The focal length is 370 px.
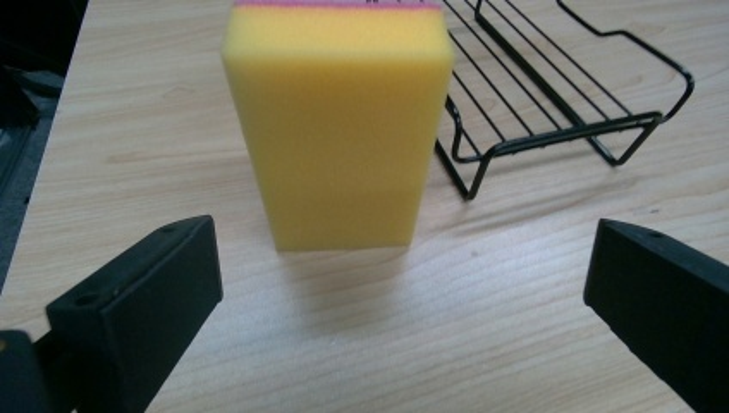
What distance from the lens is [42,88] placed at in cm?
103.4

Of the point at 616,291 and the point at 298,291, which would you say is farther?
the point at 298,291

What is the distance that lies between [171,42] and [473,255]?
28.3 centimetres

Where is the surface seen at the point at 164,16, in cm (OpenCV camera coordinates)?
(-17.3, -16.4, 31.9)

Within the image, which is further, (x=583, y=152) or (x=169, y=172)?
(x=583, y=152)

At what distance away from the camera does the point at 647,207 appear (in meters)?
0.220

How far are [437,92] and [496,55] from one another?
0.739ft

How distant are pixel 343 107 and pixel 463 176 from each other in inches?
4.94

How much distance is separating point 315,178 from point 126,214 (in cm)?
12.1

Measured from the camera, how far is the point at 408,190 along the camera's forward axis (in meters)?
0.158

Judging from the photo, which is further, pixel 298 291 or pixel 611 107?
pixel 611 107

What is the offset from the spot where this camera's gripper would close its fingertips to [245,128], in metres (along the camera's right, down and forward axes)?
(-0.050, -0.034, 0.012)

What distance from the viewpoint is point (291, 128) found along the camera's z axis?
126mm

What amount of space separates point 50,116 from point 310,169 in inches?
51.38

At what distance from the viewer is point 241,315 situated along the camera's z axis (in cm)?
17.1

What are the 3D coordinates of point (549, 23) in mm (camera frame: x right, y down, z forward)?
(173, -172, 347)

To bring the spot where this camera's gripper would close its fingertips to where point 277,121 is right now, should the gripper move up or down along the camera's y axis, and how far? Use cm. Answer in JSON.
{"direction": "up", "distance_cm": 3.6}

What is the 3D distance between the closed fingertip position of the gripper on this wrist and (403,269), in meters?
0.079

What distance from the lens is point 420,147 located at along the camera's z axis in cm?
13.8

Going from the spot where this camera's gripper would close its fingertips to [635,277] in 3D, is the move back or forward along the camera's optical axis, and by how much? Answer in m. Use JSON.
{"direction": "back", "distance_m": 0.036}

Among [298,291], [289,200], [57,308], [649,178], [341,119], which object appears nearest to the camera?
[57,308]

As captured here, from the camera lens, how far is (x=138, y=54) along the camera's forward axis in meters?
0.285

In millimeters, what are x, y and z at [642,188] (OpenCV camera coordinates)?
(171, -11, 228)

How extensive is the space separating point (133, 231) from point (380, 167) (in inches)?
5.45

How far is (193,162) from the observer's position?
8.76 inches

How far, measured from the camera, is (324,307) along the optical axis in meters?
0.175

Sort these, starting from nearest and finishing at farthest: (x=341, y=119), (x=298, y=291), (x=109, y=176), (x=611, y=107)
(x=341, y=119) → (x=298, y=291) → (x=109, y=176) → (x=611, y=107)
